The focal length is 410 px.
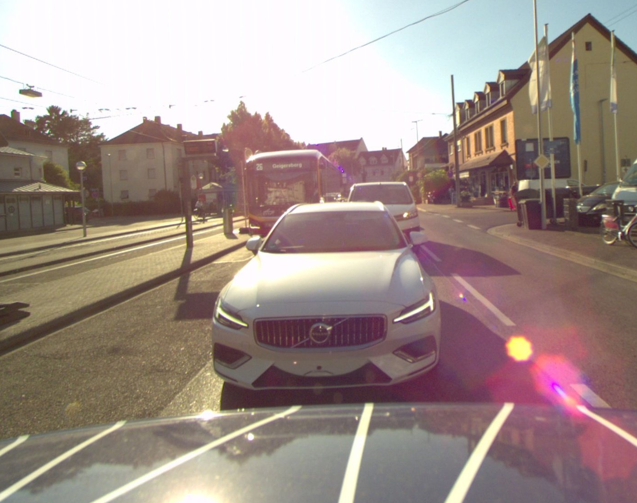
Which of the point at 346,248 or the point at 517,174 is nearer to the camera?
the point at 346,248

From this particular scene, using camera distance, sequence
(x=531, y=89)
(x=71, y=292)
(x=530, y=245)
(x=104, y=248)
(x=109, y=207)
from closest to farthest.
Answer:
(x=71, y=292)
(x=530, y=245)
(x=531, y=89)
(x=104, y=248)
(x=109, y=207)

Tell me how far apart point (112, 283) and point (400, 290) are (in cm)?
739

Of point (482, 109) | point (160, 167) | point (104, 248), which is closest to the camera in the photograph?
point (104, 248)

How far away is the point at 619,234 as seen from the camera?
879 centimetres

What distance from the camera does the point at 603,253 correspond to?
28.7 ft

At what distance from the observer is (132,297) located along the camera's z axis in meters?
7.74

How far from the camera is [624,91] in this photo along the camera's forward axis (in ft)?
82.7

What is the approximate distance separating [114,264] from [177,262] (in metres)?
2.71

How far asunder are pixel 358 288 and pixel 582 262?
23.2ft

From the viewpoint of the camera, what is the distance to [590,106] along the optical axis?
25.6 m

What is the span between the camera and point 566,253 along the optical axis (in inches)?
357

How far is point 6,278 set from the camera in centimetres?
1113

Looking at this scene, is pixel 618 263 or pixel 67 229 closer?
pixel 618 263

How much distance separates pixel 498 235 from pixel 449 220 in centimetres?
626

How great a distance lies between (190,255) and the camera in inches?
488

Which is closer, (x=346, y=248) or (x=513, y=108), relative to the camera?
(x=346, y=248)

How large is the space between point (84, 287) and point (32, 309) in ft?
5.21

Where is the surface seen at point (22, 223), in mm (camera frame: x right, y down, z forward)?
(-19409, -2114, 30332)

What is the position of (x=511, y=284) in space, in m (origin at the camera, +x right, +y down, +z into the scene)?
(3.43, 0.57, 7.02)

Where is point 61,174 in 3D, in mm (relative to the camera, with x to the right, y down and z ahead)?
(-33989, -10862, 59710)

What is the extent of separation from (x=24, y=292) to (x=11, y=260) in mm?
7857

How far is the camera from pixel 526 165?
26.6m
